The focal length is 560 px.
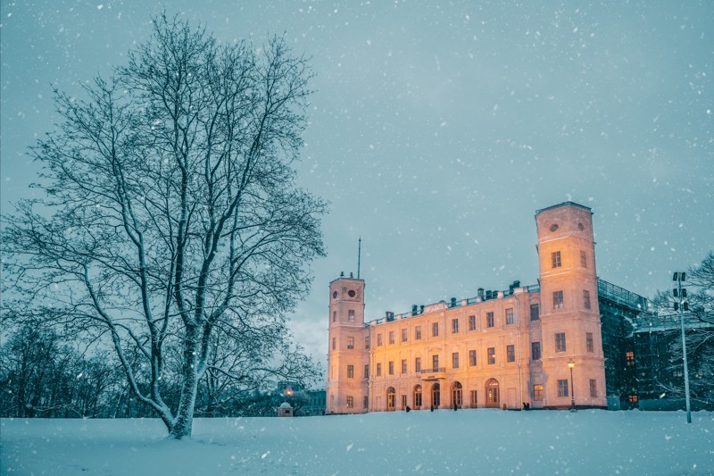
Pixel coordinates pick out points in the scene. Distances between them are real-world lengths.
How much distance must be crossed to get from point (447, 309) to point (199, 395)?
44.8m

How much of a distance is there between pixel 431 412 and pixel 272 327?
3951 centimetres

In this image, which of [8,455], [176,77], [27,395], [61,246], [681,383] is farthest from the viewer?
[681,383]

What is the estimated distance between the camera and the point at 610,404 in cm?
4738

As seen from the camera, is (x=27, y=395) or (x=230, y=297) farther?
(x=27, y=395)

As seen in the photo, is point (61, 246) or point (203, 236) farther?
point (203, 236)

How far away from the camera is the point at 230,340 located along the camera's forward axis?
15008mm

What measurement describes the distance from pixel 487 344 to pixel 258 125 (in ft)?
156

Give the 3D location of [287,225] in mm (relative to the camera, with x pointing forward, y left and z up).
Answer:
(14477, 1800, 325)

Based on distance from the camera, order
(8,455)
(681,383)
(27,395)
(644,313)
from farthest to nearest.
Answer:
1. (644,313)
2. (681,383)
3. (27,395)
4. (8,455)

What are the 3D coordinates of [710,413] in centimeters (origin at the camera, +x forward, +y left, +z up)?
(3825, -2433, -1203)

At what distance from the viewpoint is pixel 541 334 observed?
52031mm

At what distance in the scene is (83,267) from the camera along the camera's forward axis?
12.1 metres

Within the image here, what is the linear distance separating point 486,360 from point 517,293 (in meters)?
7.79

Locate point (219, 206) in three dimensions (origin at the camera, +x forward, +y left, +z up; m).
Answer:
(14.07, 3.49, 0.79)

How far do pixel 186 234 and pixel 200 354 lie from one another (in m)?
3.13

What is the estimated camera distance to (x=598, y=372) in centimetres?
4716

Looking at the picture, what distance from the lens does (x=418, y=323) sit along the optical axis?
6631 centimetres

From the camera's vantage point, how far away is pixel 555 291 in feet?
164

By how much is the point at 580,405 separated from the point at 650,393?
783 cm

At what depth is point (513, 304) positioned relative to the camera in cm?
5547

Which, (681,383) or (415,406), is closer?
(681,383)

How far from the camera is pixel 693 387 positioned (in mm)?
41844
